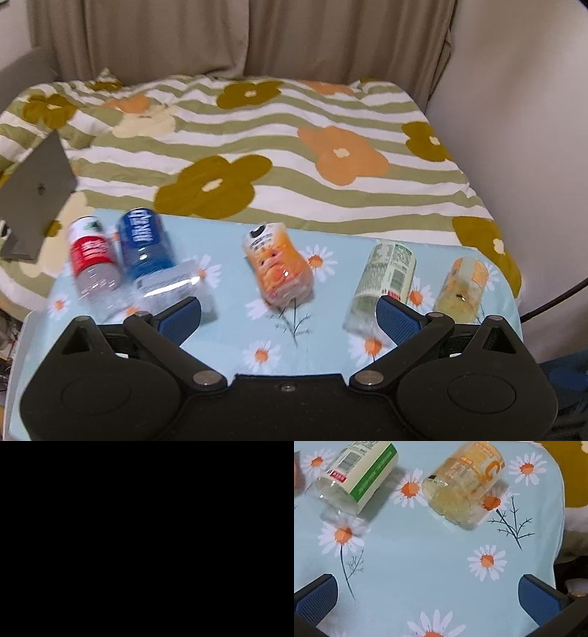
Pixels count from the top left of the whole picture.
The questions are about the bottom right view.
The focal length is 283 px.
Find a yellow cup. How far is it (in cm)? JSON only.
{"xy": [465, 483], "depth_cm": 27.3}
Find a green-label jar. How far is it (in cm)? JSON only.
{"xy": [361, 474], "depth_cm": 28.7}
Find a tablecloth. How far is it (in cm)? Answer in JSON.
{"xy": [406, 557], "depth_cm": 29.1}
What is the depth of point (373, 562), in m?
0.29
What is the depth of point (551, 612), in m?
0.10
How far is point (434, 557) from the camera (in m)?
0.29
